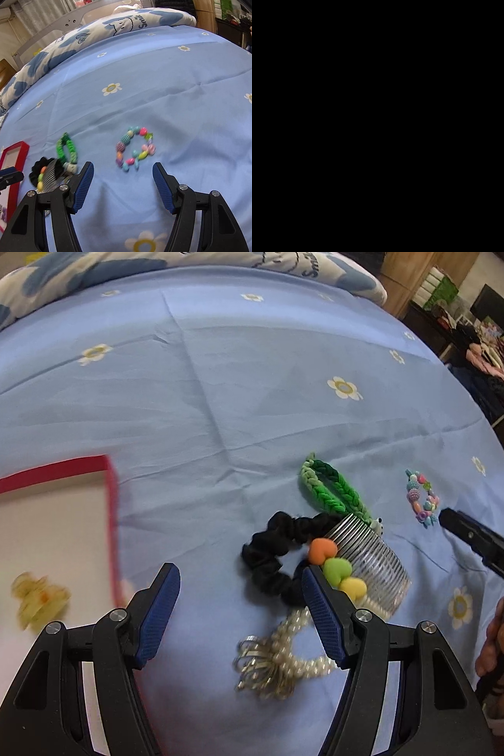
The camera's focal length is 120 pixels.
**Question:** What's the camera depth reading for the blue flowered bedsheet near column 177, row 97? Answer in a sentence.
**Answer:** That's 19.9 cm.

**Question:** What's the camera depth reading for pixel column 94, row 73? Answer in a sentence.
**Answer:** That's 35.8 cm.

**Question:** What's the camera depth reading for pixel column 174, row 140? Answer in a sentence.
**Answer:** That's 15.3 cm.

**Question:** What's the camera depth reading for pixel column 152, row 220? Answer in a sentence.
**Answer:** That's 9.8 cm.

